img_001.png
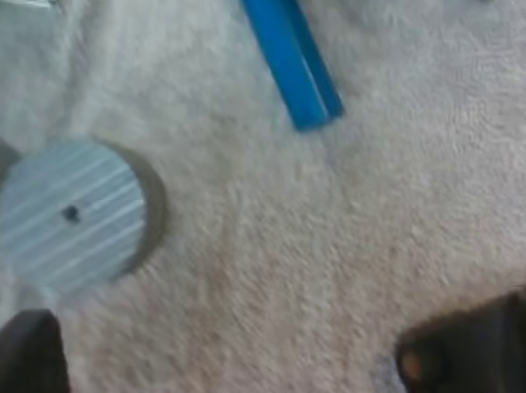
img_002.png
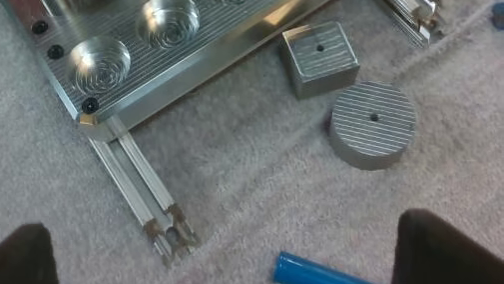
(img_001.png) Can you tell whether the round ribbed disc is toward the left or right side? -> Left
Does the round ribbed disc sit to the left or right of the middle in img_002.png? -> Right
